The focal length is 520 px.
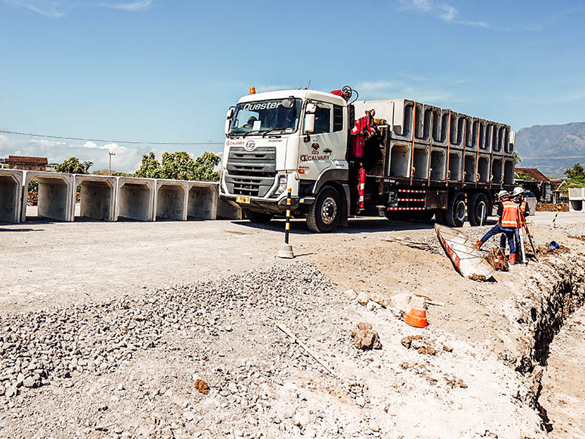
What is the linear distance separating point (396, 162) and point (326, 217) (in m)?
3.22

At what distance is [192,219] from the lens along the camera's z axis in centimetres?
1535

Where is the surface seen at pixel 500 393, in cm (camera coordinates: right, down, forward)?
(222, 185, 588)

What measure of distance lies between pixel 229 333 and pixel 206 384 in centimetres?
100

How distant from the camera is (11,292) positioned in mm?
5426

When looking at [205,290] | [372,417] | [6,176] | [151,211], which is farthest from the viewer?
[151,211]

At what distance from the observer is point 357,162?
13507mm

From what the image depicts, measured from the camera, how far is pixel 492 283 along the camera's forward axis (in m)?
9.55

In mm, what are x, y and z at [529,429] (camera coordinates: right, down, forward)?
(2346, 2069, 5490)

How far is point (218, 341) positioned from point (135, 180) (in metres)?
9.54

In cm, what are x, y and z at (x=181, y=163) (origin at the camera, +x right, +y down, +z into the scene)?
(-760, -386, 3515)

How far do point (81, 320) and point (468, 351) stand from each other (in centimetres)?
443

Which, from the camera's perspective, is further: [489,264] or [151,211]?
[151,211]

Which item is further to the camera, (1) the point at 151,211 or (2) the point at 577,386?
(1) the point at 151,211

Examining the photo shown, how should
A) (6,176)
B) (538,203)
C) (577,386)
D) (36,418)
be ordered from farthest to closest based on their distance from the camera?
(538,203), (6,176), (577,386), (36,418)

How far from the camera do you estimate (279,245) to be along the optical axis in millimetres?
10350

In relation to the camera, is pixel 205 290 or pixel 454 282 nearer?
pixel 205 290

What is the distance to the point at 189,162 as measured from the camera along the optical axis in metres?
35.1

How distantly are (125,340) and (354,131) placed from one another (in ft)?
32.0

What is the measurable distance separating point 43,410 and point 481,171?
17.9m

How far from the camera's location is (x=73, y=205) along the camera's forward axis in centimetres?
1264

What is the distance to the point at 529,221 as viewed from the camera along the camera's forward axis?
22.5 m

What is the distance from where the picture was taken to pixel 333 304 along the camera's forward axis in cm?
704
